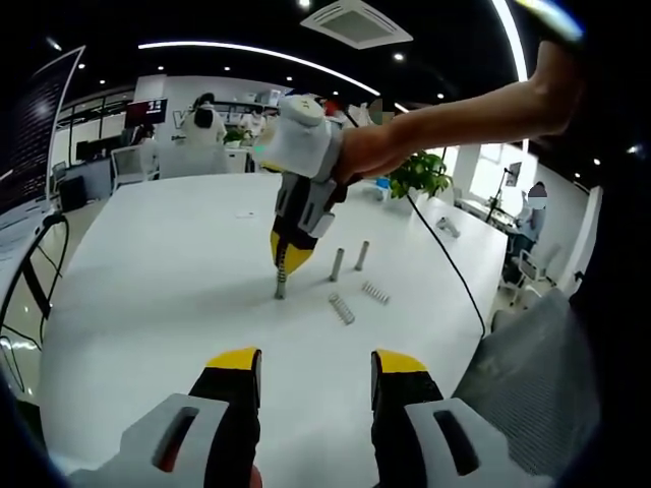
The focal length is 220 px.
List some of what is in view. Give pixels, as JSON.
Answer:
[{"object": "vent", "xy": [356, 23]}]

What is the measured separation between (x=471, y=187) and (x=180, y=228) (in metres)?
5.591

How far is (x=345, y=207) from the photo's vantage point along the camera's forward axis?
775mm

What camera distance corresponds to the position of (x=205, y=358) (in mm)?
190

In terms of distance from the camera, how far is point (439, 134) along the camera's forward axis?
0.176 meters

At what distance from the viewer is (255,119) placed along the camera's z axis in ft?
11.887

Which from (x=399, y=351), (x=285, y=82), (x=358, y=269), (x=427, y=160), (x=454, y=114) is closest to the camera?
(x=454, y=114)

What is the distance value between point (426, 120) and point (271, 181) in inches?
35.14

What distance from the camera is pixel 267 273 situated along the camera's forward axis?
0.347 meters

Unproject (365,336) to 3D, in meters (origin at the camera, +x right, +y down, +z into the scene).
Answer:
(0.060, 0.110, 0.267)

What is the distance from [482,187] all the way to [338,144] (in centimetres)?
549.1

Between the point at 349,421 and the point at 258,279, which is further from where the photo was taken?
the point at 258,279

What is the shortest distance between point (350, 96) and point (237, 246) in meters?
6.491

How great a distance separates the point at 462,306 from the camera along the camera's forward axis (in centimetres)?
35.7

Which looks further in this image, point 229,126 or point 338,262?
point 229,126

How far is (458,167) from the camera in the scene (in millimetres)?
4240

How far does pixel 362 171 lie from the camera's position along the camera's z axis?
0.721 feet

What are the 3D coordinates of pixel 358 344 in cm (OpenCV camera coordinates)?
(4.9, 11.5, 25.3)
